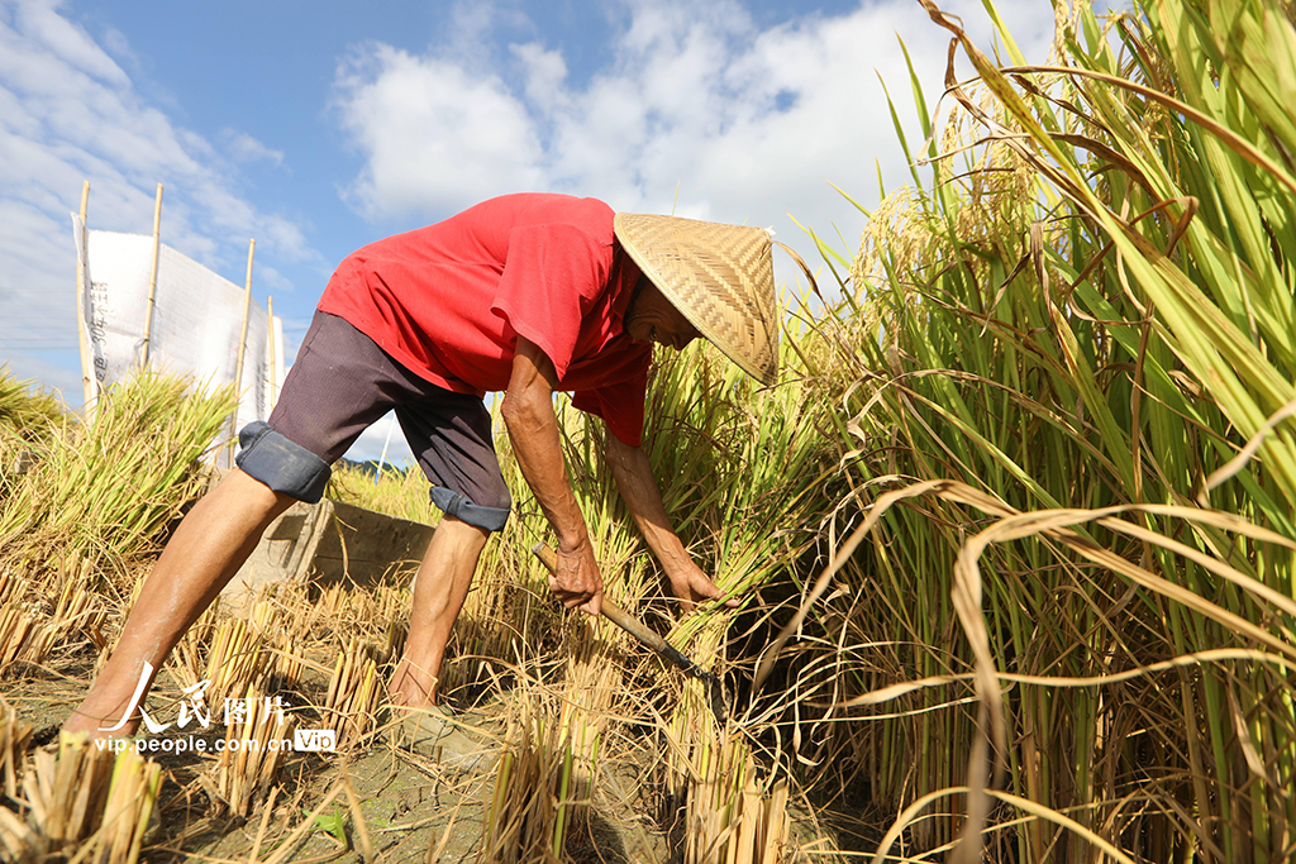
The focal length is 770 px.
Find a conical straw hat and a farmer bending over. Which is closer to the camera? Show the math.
Conical straw hat: at (713, 282), depth ≈ 141.9 cm
Farmer bending over: at (437, 381), depth ≈ 158.3 cm
Comparison: 141.9 < 158.3
Closer to the camera: conical straw hat
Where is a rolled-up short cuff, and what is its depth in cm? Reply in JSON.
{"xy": [281, 463], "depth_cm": 132.4}
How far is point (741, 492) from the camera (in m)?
1.756
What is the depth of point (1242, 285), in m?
0.762
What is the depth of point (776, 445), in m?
1.791
